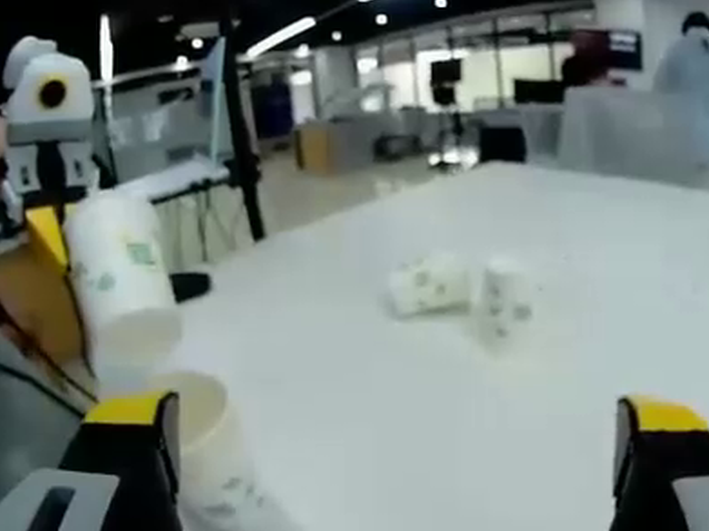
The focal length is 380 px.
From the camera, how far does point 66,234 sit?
0.18 metres

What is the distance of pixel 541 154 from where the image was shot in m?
1.93

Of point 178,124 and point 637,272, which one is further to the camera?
point 178,124

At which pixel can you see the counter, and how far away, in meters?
(555, 388), 0.281 meters

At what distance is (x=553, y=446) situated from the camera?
0.752 feet

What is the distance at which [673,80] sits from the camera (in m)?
1.45

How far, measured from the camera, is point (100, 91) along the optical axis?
4283mm

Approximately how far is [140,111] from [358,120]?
325.4cm

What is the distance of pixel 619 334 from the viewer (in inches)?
12.59

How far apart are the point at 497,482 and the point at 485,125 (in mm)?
4664

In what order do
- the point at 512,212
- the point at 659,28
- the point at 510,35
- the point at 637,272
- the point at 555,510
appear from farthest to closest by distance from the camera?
the point at 510,35 → the point at 659,28 → the point at 512,212 → the point at 637,272 → the point at 555,510

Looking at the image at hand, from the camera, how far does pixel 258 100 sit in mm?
4997

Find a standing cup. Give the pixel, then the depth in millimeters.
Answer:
(214,446), 172 millimeters

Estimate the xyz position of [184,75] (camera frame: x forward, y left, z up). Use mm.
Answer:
(4981, 2703, 2829)

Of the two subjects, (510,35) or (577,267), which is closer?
(577,267)

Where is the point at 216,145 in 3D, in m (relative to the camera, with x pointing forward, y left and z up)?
(0.624, 0.246, 0.204)

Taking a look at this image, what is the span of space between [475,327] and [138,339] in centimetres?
32.0

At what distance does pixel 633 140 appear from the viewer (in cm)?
81.4

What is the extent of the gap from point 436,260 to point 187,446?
1.039 ft
